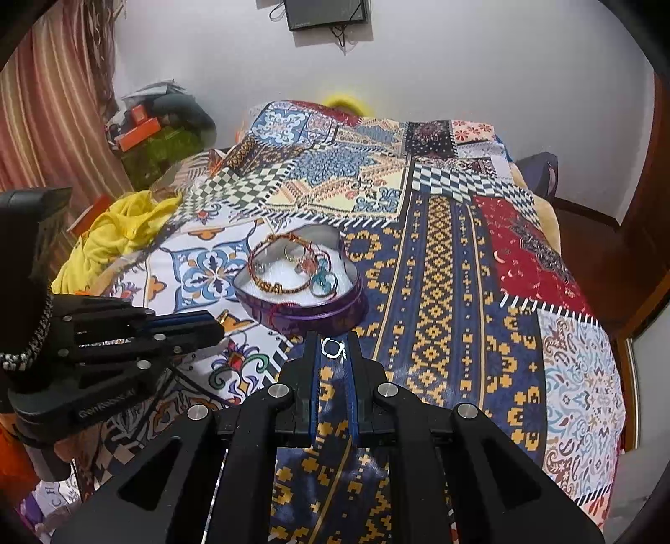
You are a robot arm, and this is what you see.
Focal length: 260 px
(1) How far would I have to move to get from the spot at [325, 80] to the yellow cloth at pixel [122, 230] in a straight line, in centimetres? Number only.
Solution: 122.3
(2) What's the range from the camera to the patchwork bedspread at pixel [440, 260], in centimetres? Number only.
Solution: 21.0
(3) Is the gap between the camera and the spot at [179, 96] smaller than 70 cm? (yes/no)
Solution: no
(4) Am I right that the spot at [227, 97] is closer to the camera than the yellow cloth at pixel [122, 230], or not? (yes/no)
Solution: no
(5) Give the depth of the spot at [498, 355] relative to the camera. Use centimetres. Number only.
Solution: 13.8
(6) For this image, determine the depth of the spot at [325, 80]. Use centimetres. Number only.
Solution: 109.8
